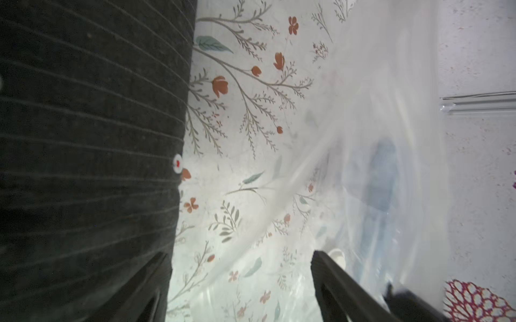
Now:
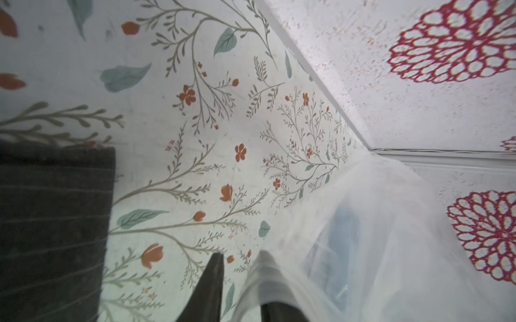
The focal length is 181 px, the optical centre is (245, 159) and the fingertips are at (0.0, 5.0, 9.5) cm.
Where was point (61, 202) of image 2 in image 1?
out of view
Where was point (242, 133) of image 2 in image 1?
[295, 5]
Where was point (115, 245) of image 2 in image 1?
[195, 60]
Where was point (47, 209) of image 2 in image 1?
out of view
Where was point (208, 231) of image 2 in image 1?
[263, 90]
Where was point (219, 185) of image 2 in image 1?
[274, 50]
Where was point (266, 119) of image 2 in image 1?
[318, 1]
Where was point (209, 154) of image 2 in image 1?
[266, 12]
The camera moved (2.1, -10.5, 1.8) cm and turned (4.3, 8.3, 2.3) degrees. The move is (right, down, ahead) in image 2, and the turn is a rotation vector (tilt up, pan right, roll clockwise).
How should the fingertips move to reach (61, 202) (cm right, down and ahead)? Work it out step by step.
Same point in image 1: out of view, so can't triangulate
Depth: about 8.9 cm
Right of the camera = (x - centre x) * depth / focal length = (61 - 245) * 8.9 / 181 = -9.0 cm
Down from the camera = (y - centre y) * depth / focal length = (202 - 159) * 8.9 / 181 = 2.1 cm
From the fingertips = (right, down, depth) - fingertips = (-9.0, 2.1, 8.9) - (0.0, 5.0, 9.5) = (-9.0, -2.9, -0.6) cm
Between the fingers? no
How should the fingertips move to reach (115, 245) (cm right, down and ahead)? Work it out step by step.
Same point in image 1: (195, 60)
Lens distortion: small
Corrected for the turn = (195, 60) rotated by (-4.3, -8.3, -2.3) degrees = (164, 75)
Shift in y = 75 - 245 = -170 px
Pixels from centre = 75 - 159 = -84 px
Depth = (focal length * move down - pixels from centre * move ahead) / shift = (181 * (-10.5) - (-84) * 1.8) / (-170) = (-1900.5 - (-151.2)) / (-170) = -1749.3 / (-170) = 10.3 cm
Right of the camera: about -7.4 cm
Down from the camera: about 4.6 cm
From the fingertips = (right, down, depth) - fingertips = (-7.4, 4.6, 10.3) - (0.0, 5.0, 9.5) = (-7.4, -0.4, 0.8) cm
Between the fingers? no
